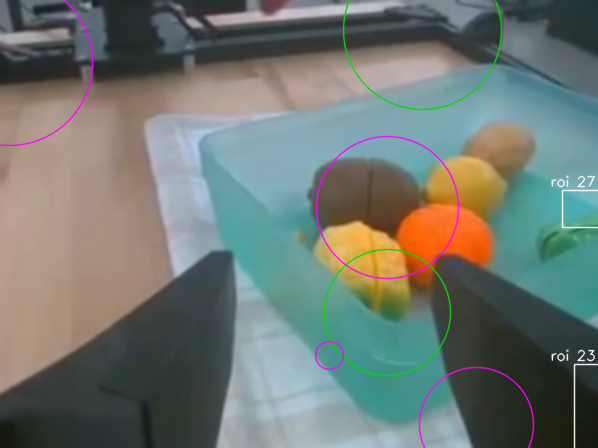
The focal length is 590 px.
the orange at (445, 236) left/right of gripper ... Right
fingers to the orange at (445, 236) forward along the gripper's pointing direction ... 19.1cm
